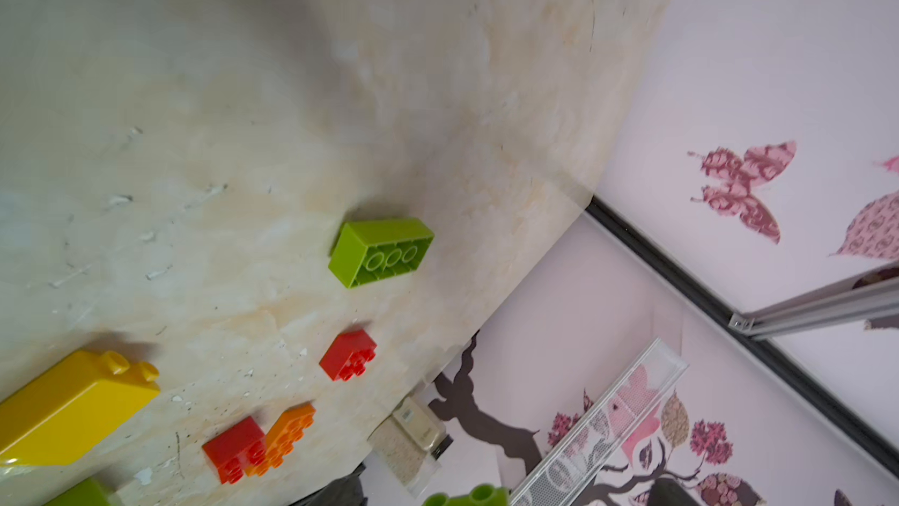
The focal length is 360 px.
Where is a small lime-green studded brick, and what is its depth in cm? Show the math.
Location: (382, 248)
Edge pixels: (330, 260), (432, 232)
Size in pixels = √((432 − 330)² + (260 − 232)²) = 106 px
True size ≈ 6.9 cm
Depth = focal length × true size ÷ size in pixels = 360 × 6.9 ÷ 106 = 23.4 cm
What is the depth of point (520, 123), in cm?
29.2
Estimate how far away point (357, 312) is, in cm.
28.8
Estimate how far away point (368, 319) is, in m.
0.310
